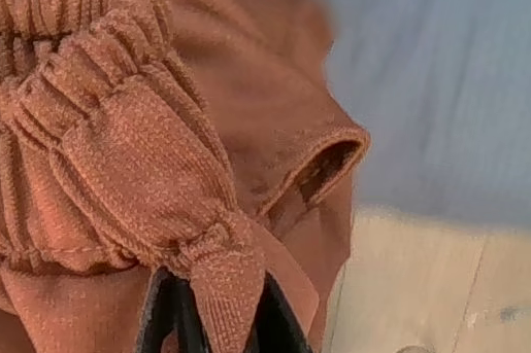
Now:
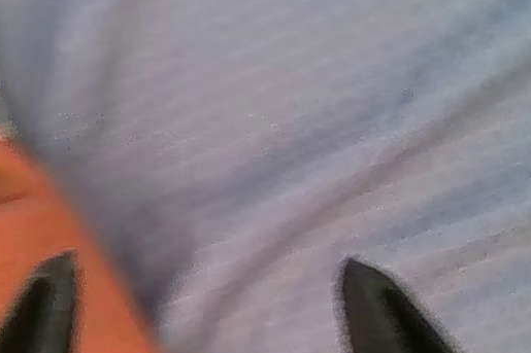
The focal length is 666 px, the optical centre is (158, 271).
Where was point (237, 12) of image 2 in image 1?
out of view
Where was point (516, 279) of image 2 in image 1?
out of view
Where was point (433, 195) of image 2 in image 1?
out of view
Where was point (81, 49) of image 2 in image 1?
out of view
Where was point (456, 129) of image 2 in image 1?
out of view
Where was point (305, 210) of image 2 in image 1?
out of view
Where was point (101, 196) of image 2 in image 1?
out of view
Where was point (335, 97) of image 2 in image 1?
out of view
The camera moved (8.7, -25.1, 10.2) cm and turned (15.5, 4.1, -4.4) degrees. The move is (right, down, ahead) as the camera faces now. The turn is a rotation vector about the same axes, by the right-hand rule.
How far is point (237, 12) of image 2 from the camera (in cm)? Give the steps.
Match in image 1: out of view, so can't triangulate
Depth by eye ≈ 25.4 cm
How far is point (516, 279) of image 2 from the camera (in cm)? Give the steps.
Match in image 1: out of view, so can't triangulate
Depth by eye ≈ 25.0 cm
